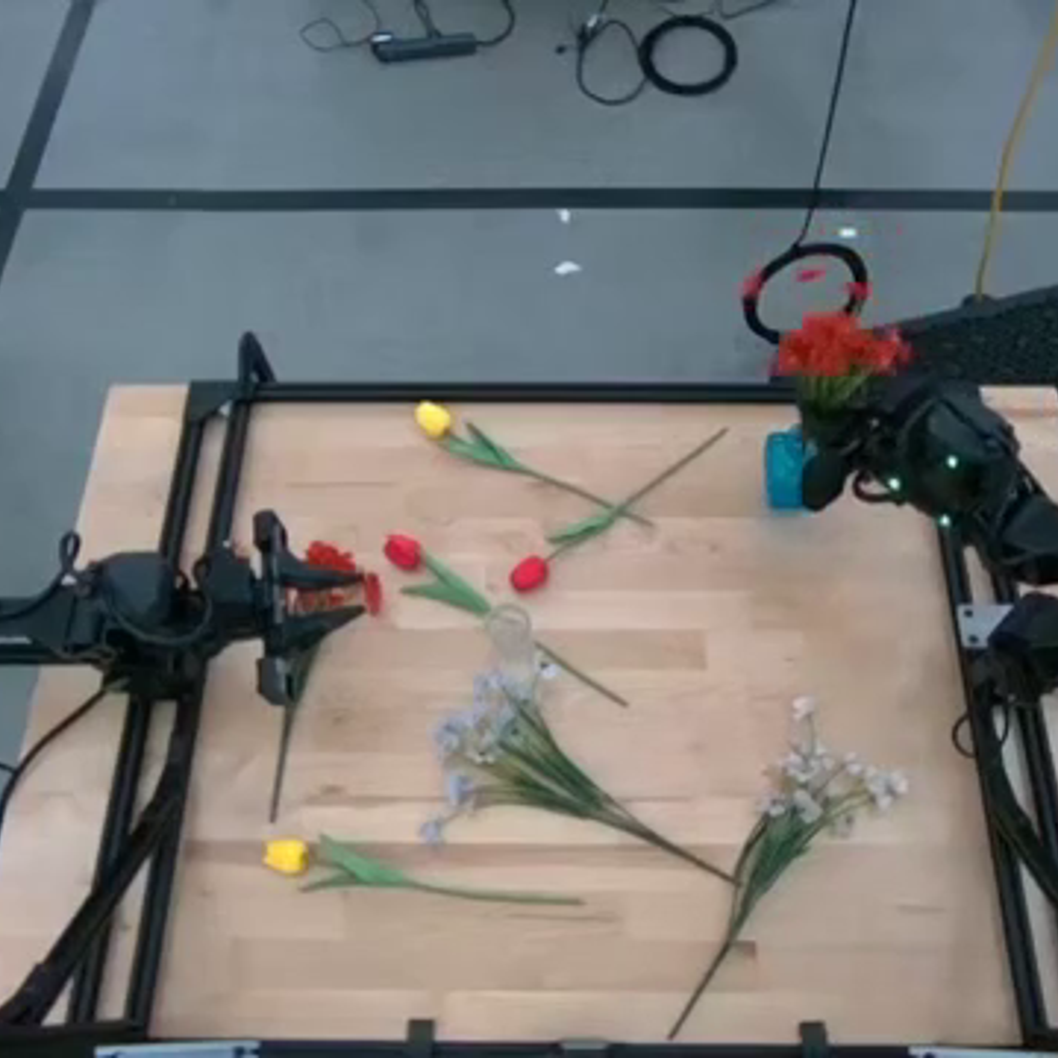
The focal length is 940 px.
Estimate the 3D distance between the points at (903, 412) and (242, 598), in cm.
61.4
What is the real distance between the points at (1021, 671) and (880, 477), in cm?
23.7
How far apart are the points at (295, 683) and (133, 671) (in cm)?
16.7
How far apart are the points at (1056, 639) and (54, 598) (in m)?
0.936
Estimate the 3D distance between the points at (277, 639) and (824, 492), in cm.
52.6
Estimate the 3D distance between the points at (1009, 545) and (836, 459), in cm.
16.8
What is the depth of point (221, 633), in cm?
85.9
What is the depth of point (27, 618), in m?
0.861
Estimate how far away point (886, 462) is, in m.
0.892
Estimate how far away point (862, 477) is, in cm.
92.9
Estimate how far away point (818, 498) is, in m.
0.892
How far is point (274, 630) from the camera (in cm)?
85.4
